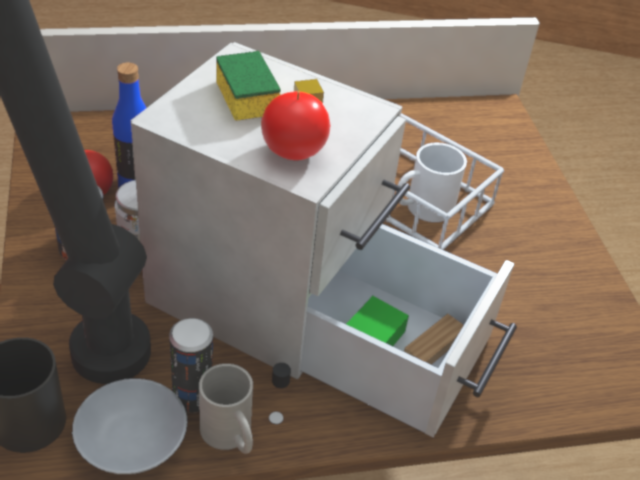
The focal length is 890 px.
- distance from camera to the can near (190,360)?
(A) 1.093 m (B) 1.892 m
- (A) 1.093 m
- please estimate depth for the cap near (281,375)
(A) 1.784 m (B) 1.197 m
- (B) 1.197 m
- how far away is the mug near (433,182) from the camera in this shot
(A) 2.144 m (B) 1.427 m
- (B) 1.427 m
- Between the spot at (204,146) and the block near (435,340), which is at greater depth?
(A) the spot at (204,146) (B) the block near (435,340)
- (B) the block near (435,340)
